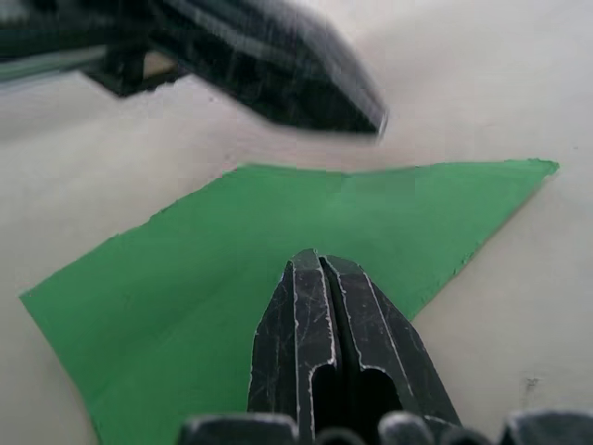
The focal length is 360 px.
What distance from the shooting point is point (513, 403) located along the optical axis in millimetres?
81

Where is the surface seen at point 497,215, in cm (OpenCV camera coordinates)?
(6.2, -0.1, 11.2)

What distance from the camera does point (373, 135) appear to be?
100 millimetres

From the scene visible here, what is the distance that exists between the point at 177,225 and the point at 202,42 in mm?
68

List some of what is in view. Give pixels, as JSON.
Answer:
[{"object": "sheet", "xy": [214, 251]}]

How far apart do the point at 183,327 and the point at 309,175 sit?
71 mm

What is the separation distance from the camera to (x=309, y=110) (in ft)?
0.318

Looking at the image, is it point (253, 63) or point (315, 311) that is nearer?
point (315, 311)

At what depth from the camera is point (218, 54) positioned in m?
0.092

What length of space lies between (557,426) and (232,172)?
0.421 feet

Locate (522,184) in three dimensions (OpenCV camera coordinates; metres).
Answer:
(0.074, -0.011, 0.118)

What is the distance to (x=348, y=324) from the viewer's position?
6.4cm

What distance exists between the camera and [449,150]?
13.4 centimetres

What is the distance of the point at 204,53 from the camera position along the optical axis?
94 mm

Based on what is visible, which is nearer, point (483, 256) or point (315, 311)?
point (315, 311)

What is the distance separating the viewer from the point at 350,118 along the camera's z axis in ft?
0.316

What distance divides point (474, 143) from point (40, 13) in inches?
5.41
